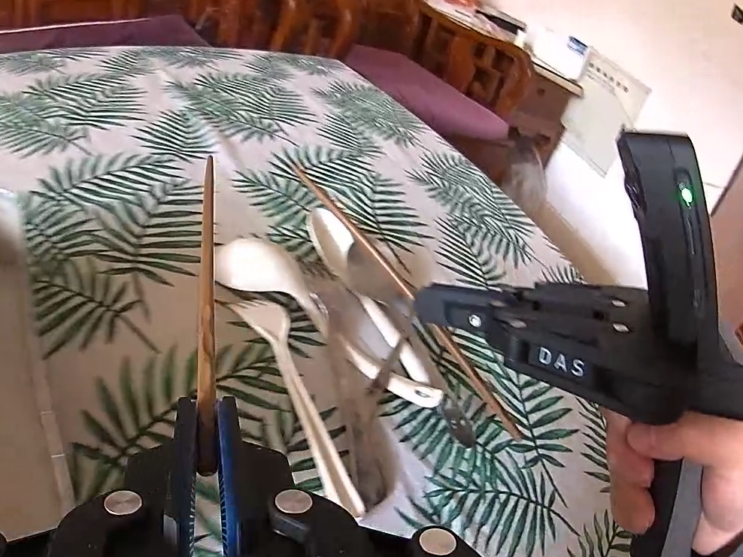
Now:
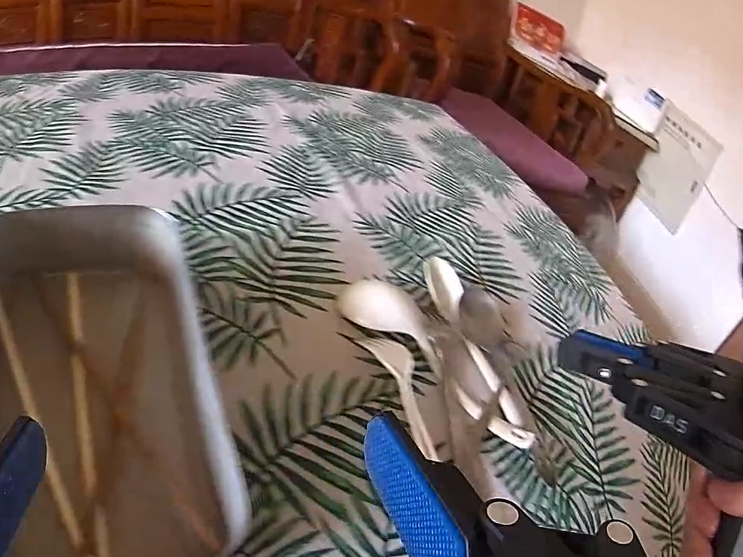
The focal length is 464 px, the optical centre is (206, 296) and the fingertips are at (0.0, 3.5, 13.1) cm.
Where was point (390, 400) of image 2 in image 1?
[268, 365]
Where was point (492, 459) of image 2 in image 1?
[395, 422]
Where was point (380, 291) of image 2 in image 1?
[254, 249]
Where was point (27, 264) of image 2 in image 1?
out of view
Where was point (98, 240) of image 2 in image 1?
out of view
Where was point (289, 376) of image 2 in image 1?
[151, 350]
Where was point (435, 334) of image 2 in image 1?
[318, 291]
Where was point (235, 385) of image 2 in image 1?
[90, 364]
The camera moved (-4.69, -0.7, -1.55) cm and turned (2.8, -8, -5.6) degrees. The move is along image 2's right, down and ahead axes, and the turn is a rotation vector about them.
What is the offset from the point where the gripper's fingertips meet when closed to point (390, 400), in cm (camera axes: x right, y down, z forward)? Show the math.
In image 1: (268, 365)
Lens distortion: too large to triangulate
Depth ≈ 26.2 cm
Right of the camera ≈ 11.2 cm
Down from the camera ≈ 6.3 cm
Offset = (right, down, depth) - fingertips = (11.2, 6.3, 26.2) - (0.0, 3.5, 13.1) = (11.2, 2.8, 13.1) cm
Would the fingertips close on that exact spot? no
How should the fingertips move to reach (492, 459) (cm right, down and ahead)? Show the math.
In image 1: (395, 422)
Lens distortion: too large to triangulate
Depth ≈ 23.4 cm
Right of the camera ≈ 17.7 cm
Down from the camera ≈ 10.1 cm
Offset = (right, down, depth) - fingertips = (17.7, 10.1, 23.4) - (0.0, 3.5, 13.1) = (17.7, 6.6, 10.3) cm
Would the fingertips close on that exact spot? no
